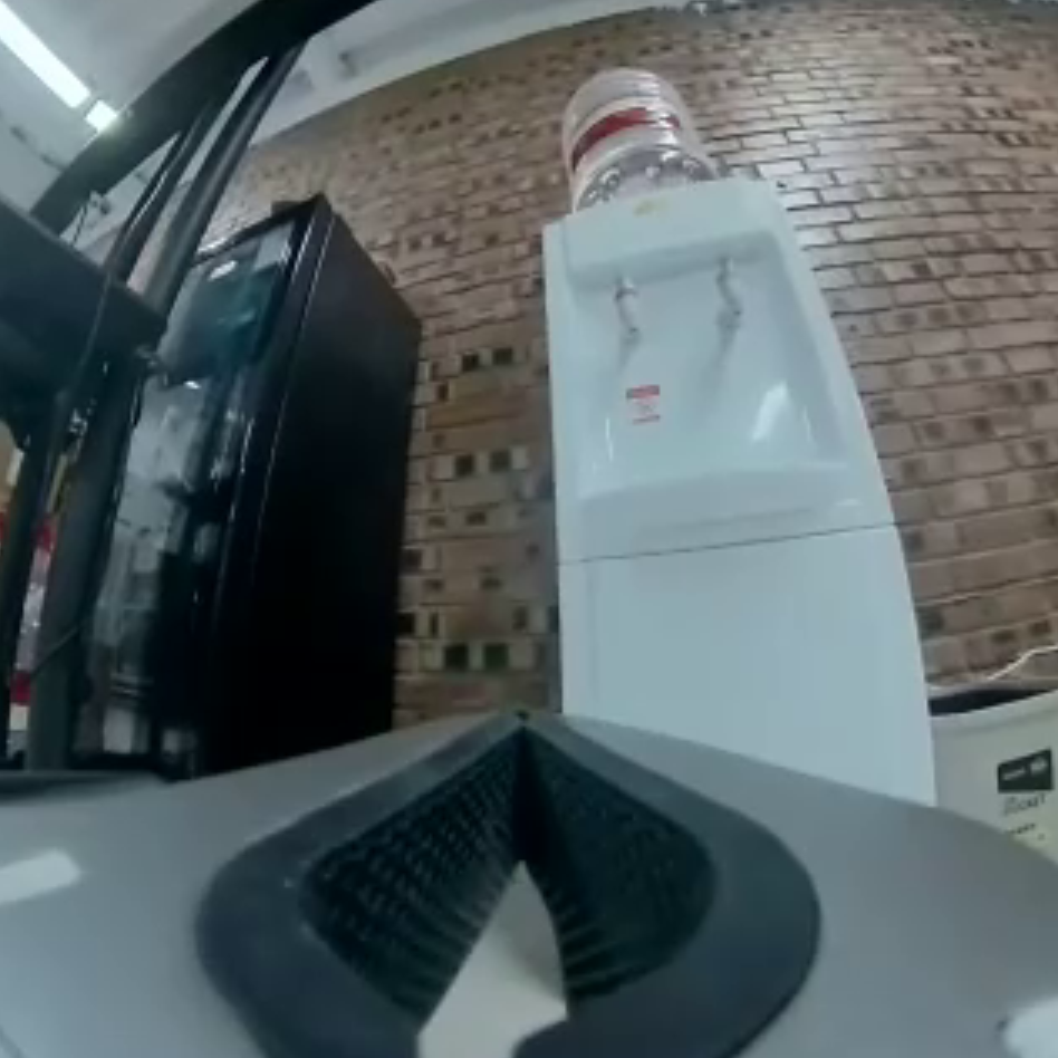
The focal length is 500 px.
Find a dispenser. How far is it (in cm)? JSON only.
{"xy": [744, 530], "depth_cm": 40.3}
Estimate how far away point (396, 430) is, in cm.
94.3
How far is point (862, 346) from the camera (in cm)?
81.8
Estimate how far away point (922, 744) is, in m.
0.301
